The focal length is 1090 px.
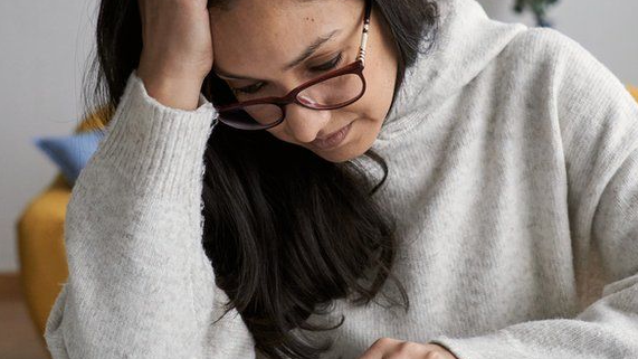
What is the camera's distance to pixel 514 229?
4.28ft

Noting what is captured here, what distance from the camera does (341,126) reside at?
3.78 feet

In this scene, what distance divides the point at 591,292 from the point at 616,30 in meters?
3.05

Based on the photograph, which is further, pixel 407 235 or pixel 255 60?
pixel 407 235

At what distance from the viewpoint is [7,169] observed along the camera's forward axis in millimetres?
4435

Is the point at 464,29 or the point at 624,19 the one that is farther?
the point at 624,19

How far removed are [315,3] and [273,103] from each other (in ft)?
0.36

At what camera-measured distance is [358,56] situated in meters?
1.11

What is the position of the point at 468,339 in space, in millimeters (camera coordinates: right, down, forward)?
(140, 150, 1024)

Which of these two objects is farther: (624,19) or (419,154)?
(624,19)

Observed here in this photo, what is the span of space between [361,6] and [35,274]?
1903 mm

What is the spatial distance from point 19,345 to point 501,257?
278cm

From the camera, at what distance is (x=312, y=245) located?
1256 millimetres

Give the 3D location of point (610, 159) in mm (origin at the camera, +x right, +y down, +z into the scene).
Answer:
(322, -22, 1204)

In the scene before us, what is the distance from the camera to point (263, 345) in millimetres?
1238

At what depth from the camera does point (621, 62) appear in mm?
4199

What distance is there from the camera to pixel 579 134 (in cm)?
124

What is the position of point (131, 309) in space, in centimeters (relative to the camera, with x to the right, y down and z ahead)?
(-19, 13, 110)

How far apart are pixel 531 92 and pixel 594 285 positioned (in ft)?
0.80

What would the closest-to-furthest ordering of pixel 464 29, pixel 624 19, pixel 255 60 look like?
pixel 255 60, pixel 464 29, pixel 624 19

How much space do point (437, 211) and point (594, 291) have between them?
215 mm

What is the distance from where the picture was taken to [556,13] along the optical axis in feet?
13.7

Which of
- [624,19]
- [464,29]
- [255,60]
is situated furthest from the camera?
[624,19]
